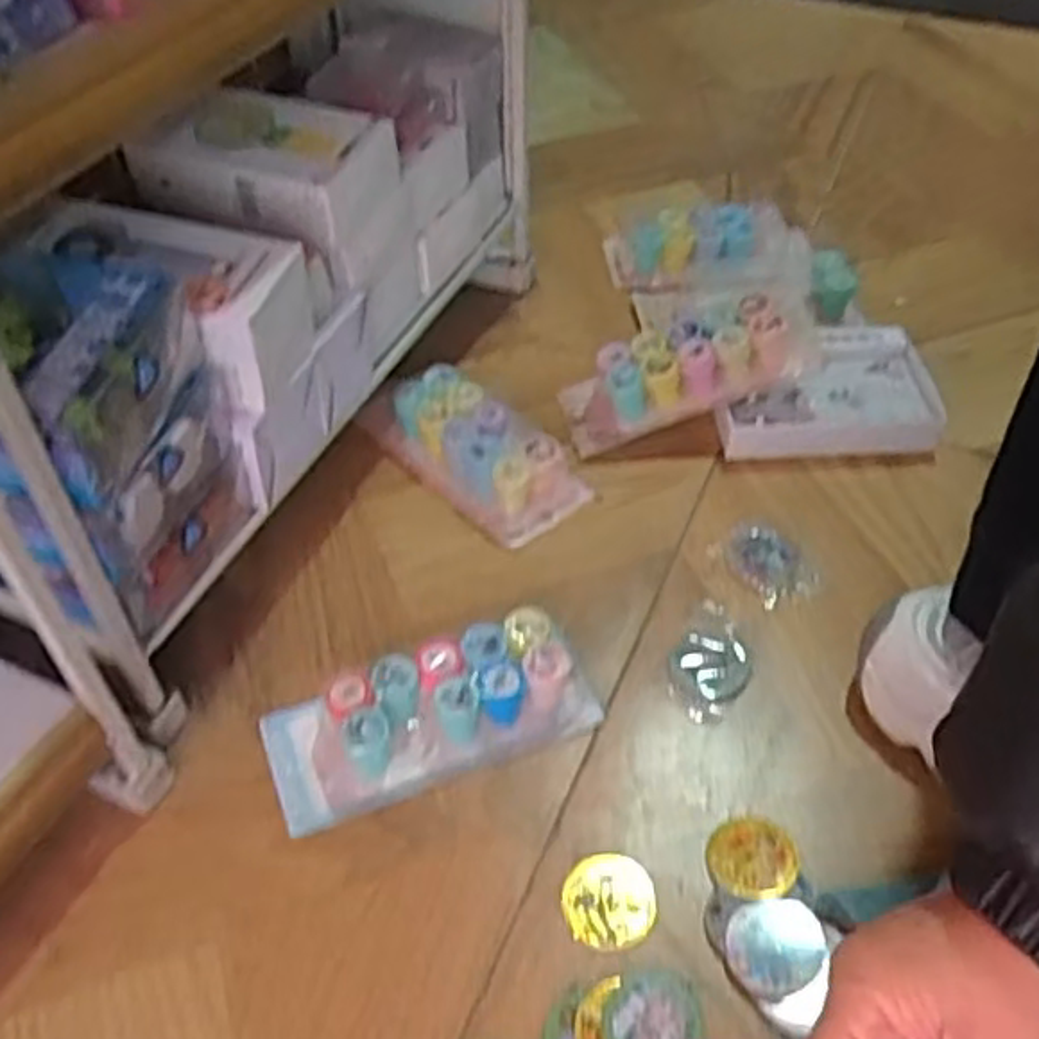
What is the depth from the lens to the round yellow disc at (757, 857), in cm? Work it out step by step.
Edge pixels: (704, 858), (798, 858)
Physical span across the line of sight ≈ 4.8 cm
Span in the image = 798 − 704 = 94 px
Focal length ≈ 1050 px
Distance from the camera = focal length × physical span ÷ span in the image = 1050 × 4.8 ÷ 94 = 53.6 cm
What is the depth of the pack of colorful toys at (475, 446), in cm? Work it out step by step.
Edge pixels: (398, 383), (564, 519)
Physical span across the line of sight ≈ 14.9 cm
Span in the image = √((564 − 398)² + (519 − 383)²) = 215 px
Distance from the camera = focal length × physical span ÷ span in the image = 1050 × 14.9 ÷ 215 = 72.8 cm
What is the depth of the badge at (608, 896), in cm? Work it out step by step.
Edge pixels: (608, 852), (608, 952)
Physical span across the line of sight ≈ 4.9 cm
Span in the image = 952 − 852 = 100 px
Distance from the camera = focal length × physical span ÷ span in the image = 1050 × 4.9 ÷ 100 = 51.5 cm
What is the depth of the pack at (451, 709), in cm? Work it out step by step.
Edge pixels: (271, 776), (577, 660)
Physical span across the line of sight ≈ 18.1 cm
Span in the image = √((577 − 271)² + (776 − 660)²) = 327 px
Distance from the camera = focal length × physical span ÷ span in the image = 1050 × 18.1 ÷ 327 = 58.1 cm
